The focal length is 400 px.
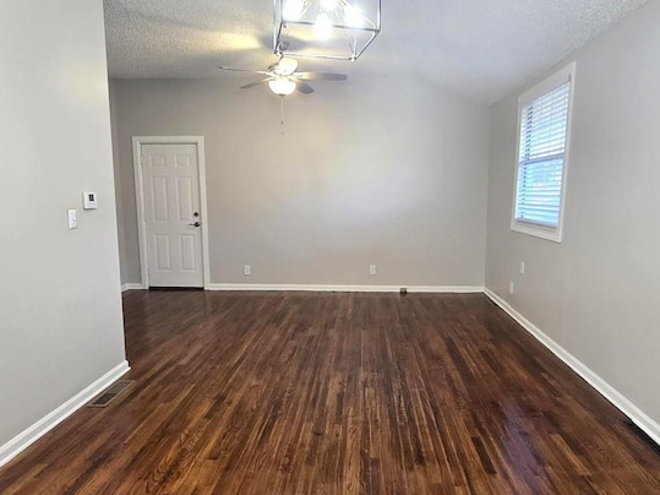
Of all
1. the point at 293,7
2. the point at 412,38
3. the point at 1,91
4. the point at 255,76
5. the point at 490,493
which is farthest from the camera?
the point at 255,76

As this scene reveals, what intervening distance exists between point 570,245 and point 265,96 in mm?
3980

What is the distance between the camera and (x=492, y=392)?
261cm

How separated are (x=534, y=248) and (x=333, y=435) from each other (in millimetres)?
2734

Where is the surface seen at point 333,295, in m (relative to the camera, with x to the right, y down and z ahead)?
(0.06, 0.63, 5.27)

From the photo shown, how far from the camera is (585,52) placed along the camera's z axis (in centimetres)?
291

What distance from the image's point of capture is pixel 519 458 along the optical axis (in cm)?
194

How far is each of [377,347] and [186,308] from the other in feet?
8.07

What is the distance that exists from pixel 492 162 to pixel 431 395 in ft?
11.4

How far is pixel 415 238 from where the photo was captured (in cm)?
534

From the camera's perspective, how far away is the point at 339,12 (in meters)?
3.18

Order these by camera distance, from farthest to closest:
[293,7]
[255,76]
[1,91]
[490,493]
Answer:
[255,76], [293,7], [1,91], [490,493]

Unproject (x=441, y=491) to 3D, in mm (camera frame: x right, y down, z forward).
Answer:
(491, 1073, 1738)

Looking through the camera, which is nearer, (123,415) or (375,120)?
(123,415)

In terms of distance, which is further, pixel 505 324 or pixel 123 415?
pixel 505 324

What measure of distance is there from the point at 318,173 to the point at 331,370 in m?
3.00

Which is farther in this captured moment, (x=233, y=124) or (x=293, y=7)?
(x=233, y=124)

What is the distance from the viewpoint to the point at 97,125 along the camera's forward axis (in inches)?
109

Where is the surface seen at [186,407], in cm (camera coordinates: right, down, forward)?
(-88, 99, 252)

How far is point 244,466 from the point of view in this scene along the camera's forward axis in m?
1.95

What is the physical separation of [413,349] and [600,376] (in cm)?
136

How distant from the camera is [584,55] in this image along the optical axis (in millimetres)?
2929

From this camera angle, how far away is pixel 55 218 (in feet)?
7.90
